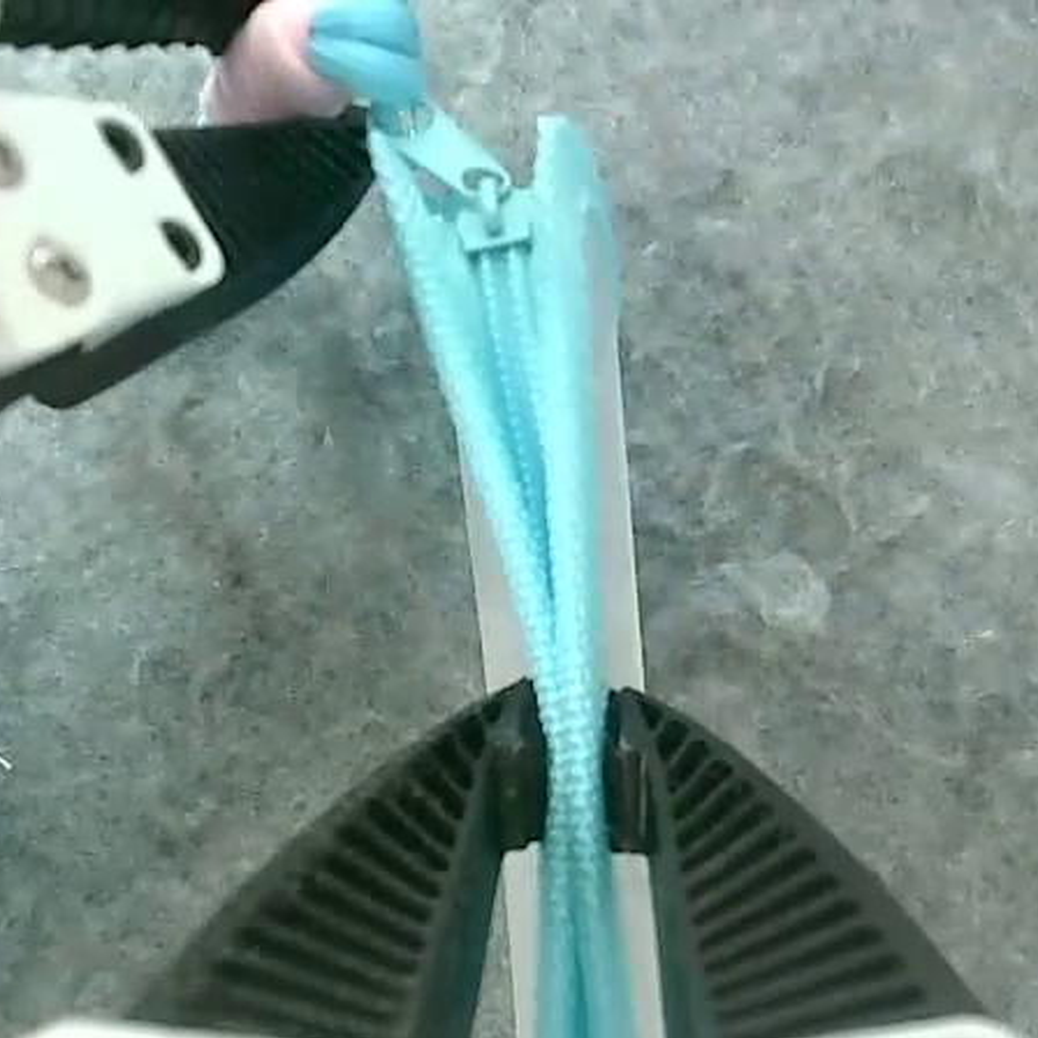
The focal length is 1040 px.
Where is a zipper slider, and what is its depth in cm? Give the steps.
Pixel: (494, 218)
Edges: (416, 107), (511, 245)
Apparent size = √((511 − 416)² + (245 − 107)²) = 168 px
Actual size ≈ 2.2 cm
Depth = focal length × actual size ÷ apparent size = 1040 × 2.2 ÷ 168 = 13.6 cm
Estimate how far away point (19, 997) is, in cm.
20.9
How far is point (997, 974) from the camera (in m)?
0.232
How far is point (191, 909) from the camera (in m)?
0.214
